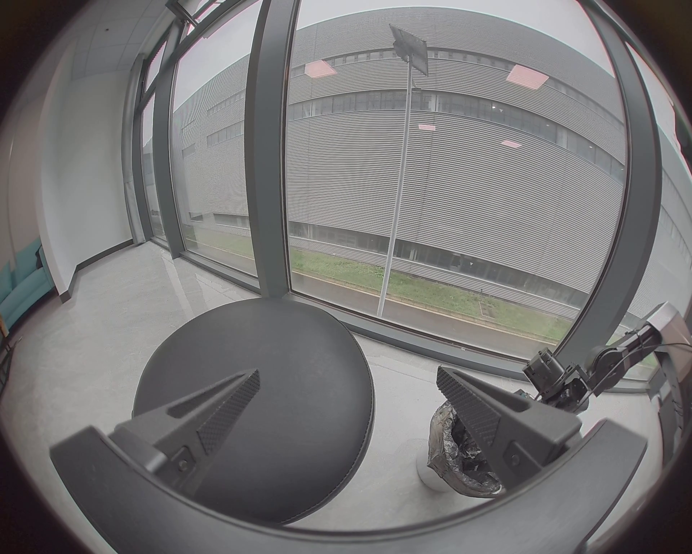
How far away does pixel (x=291, y=381) sit from the point where this was shot?
~7.3 inches

Pixel (x=487, y=300) is how far from the camera?
~24.6 inches

Which is the closer of the two, pixel (x=318, y=163) or pixel (x=443, y=160)?
pixel (x=443, y=160)

between pixel (x=360, y=408) and pixel (x=220, y=354) which is further from camera
pixel (x=220, y=354)

Report the depth value at pixel (x=428, y=187).
~22.3 inches

Next, the distance between pixel (x=360, y=408) and pixel (x=318, y=163).
~31.6 inches

